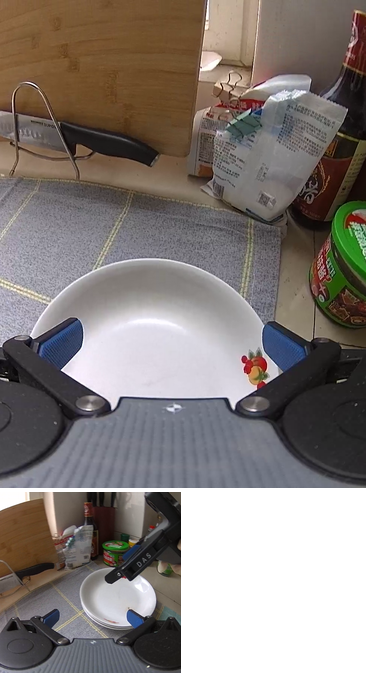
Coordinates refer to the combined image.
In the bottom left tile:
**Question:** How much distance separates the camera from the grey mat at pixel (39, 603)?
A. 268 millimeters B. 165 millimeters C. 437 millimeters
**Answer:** A

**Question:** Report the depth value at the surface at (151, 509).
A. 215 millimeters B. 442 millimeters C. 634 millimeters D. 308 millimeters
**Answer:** D

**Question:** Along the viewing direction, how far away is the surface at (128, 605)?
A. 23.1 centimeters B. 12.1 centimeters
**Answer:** A

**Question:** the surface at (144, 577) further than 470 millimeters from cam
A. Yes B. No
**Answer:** B

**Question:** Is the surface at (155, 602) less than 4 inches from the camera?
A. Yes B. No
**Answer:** B

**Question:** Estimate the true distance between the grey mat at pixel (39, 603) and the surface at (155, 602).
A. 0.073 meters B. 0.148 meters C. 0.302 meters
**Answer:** C

